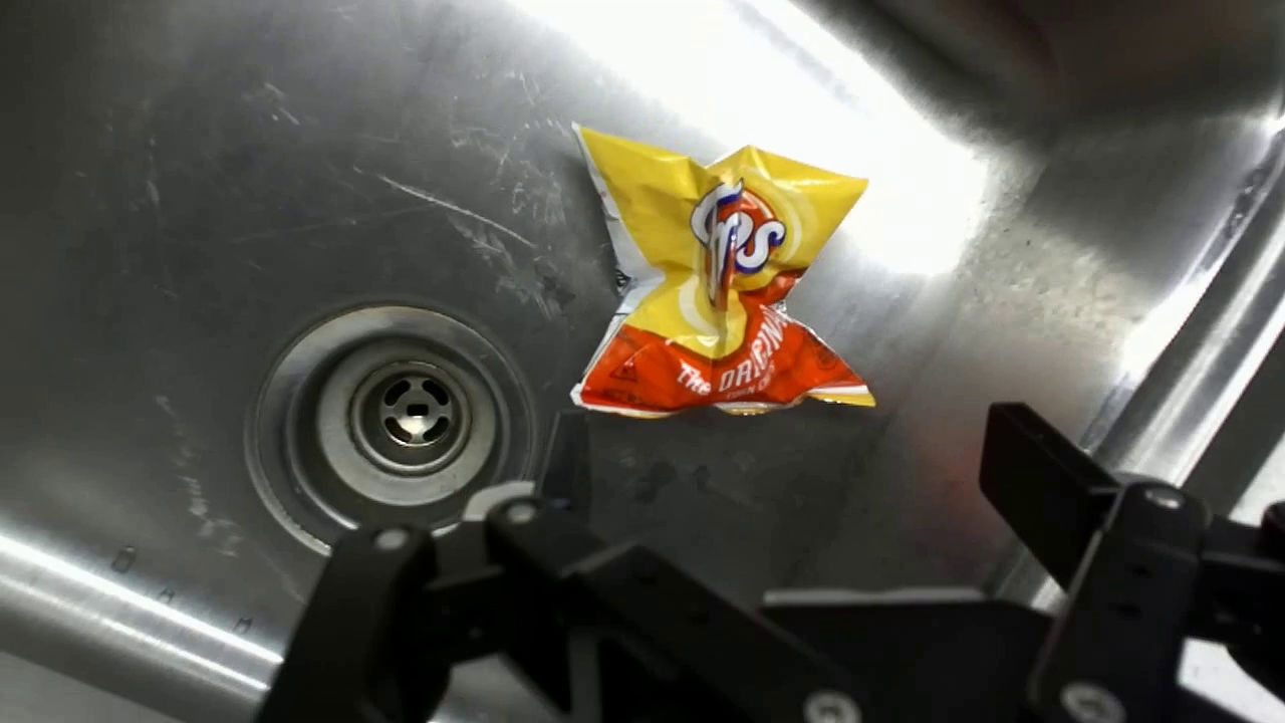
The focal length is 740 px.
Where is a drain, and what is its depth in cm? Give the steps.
Pixel: (390, 428)
Edge pixels: (246, 448), (527, 394)
Span in pixels = √((527 − 246)² + (448 − 394)²) = 286 px
Real span ≈ 11.5 cm
Depth = focal length × real span ÷ span in pixels = 740 × 11.5 ÷ 286 = 29.8 cm
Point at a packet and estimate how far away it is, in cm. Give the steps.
Pixel: (720, 229)
Edge pixels: (722, 409), (726, 158)
Span in pixels = √((726 − 722)² + (409 − 158)²) = 251 px
Real span ≈ 9.1 cm
Depth = focal length × real span ÷ span in pixels = 740 × 9.1 ÷ 251 = 26.8 cm
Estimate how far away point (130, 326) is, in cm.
28.3
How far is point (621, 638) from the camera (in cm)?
8.6
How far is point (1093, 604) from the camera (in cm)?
8.6
